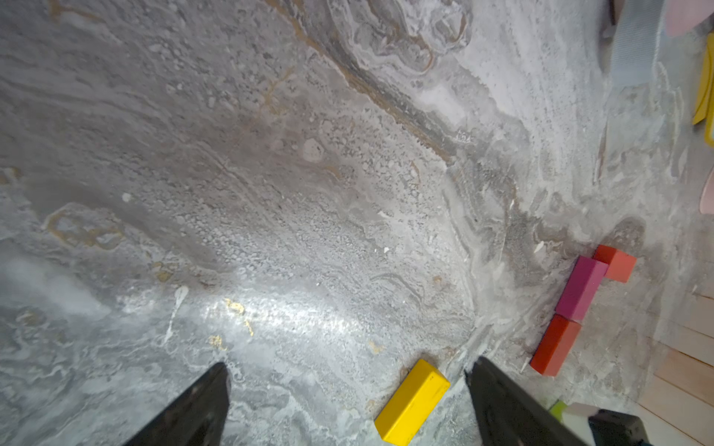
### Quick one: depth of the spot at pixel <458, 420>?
243 mm

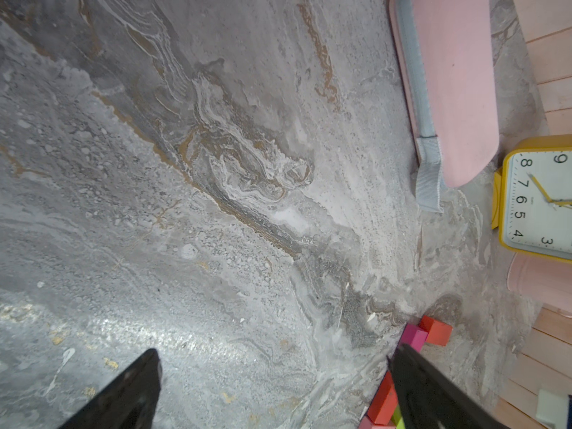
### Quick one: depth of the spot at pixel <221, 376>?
190 mm

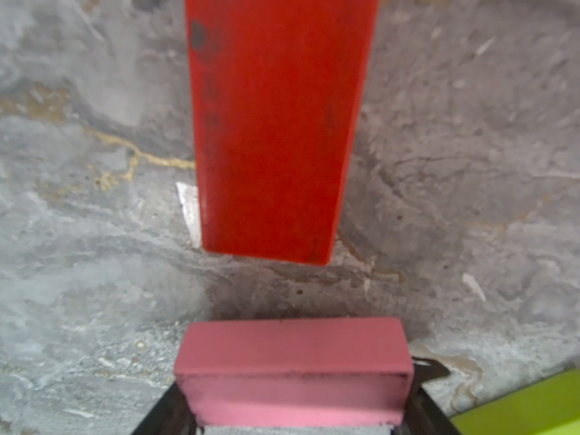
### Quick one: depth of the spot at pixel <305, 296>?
90 mm

